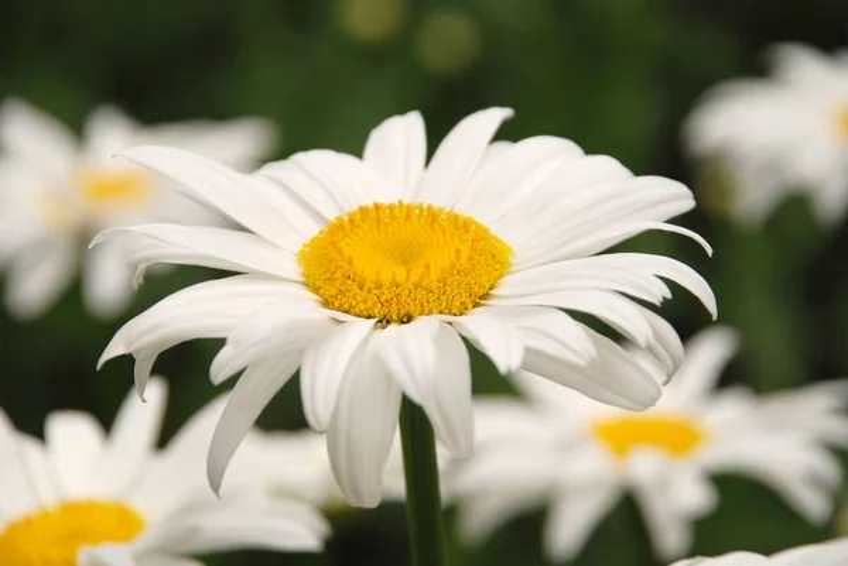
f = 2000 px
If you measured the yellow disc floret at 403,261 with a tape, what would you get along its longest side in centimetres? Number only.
2.7
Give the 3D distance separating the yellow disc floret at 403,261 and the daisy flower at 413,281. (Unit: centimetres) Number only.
0.6
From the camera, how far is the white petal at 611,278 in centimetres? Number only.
23.4
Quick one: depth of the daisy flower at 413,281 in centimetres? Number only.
24.8
